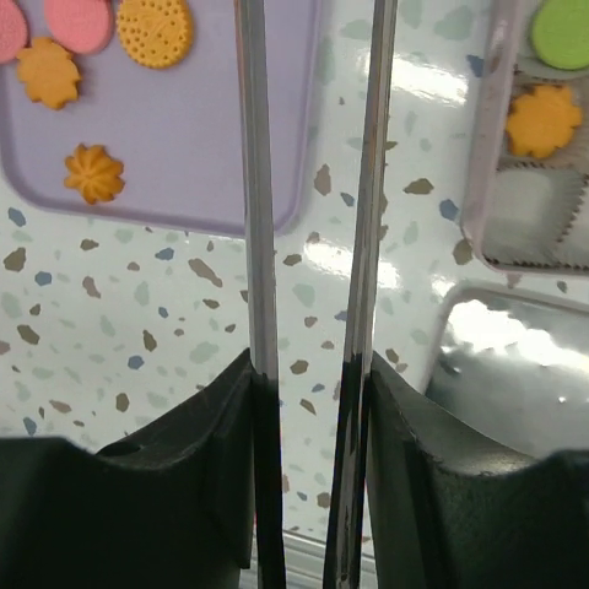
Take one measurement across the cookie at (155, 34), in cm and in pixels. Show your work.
Physical size ≈ 4.8 cm
Opposite edges: (118, 34), (193, 34)
Size in pixels = 193 − 118 = 75 px
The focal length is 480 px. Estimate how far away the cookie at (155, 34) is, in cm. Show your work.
Depth = focal length × physical size ÷ size in pixels = 480 × 4.8 ÷ 75 = 30.7 cm
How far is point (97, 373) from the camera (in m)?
0.42
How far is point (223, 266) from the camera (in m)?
0.37
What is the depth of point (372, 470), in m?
0.12
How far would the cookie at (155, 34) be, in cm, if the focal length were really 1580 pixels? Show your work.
Depth = focal length × physical size ÷ size in pixels = 1580 × 4.8 ÷ 75 = 101.1 cm
